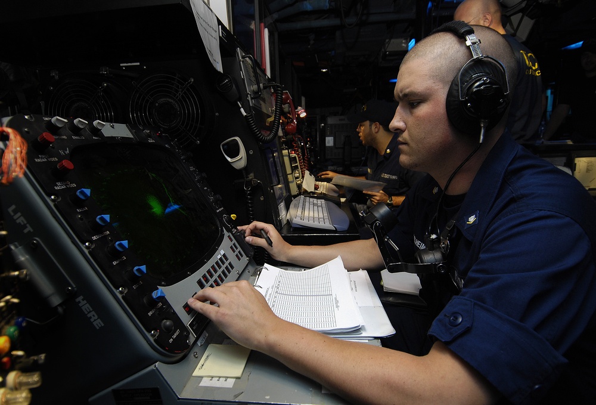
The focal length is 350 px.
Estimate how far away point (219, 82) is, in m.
0.69
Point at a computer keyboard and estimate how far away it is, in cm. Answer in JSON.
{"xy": [316, 214], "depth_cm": 92.4}
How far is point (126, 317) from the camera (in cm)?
38.1
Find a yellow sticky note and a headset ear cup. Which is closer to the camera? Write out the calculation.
Yellow sticky note: pixel (222, 361), depth ~ 43.0 cm
Headset ear cup: pixel (477, 96), depth ~ 48.3 cm
Depths: 43.0 < 48.3
Closer: yellow sticky note
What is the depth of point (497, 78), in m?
0.50
